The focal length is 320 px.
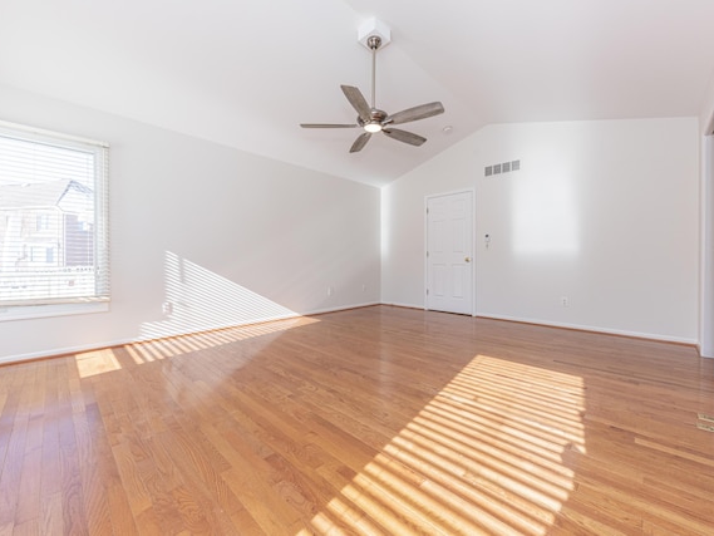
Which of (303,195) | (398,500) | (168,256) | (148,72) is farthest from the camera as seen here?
(303,195)

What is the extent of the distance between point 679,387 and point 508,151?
363cm

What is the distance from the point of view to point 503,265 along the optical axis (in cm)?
485

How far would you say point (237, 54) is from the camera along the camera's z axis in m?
3.05

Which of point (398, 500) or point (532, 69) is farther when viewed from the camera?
point (532, 69)

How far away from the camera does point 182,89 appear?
3402mm

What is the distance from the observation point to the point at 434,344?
3.61m

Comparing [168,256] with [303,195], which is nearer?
[168,256]

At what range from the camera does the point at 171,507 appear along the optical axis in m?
1.31

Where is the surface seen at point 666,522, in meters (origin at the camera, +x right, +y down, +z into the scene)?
(1.17, 0.96, 1.12)

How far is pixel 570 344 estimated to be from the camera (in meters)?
3.49

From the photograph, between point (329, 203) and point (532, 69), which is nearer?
point (532, 69)

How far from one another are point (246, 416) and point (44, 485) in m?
0.90

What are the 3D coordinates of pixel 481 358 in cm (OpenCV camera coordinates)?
(125, 90, 309)

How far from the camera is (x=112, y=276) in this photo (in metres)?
3.59

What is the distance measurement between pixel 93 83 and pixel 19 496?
3404 mm

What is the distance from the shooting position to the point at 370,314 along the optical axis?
5.65 metres

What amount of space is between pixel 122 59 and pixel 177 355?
9.20ft

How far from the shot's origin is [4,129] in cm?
303

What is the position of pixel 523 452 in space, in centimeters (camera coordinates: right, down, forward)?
(87, 96, 159)

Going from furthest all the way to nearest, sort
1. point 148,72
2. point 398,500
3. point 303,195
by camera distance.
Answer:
point 303,195
point 148,72
point 398,500

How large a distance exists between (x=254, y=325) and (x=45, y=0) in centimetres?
374

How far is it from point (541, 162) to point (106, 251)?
5576 millimetres
